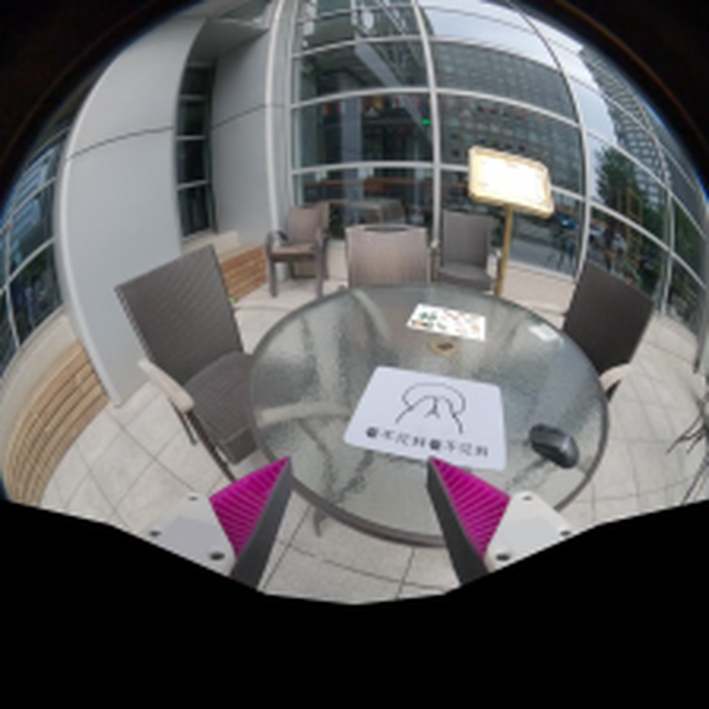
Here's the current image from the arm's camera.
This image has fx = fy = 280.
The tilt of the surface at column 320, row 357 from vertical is 90°.
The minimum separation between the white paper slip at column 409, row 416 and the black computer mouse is 42 mm.
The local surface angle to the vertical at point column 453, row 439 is 89°.
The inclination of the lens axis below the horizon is 35°.
